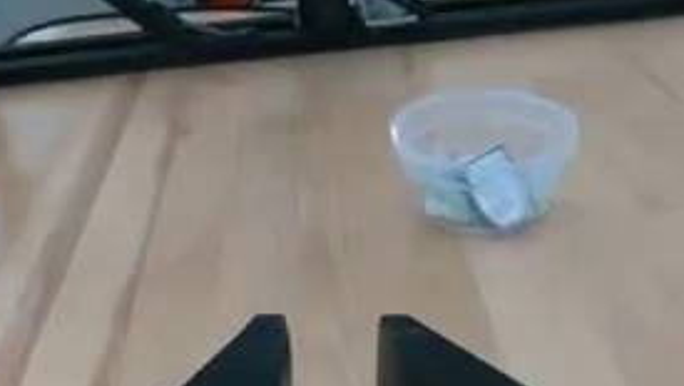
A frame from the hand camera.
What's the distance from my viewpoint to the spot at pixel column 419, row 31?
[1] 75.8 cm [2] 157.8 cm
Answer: 1
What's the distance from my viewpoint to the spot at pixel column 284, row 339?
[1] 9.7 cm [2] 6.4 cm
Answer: 1
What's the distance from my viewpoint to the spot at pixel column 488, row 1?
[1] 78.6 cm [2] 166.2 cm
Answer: 1
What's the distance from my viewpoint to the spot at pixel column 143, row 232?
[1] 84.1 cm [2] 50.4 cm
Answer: 2
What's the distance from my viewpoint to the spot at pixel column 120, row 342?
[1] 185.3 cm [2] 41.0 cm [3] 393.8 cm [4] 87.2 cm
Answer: 2
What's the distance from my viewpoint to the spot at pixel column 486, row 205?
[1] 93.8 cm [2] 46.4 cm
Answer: 2
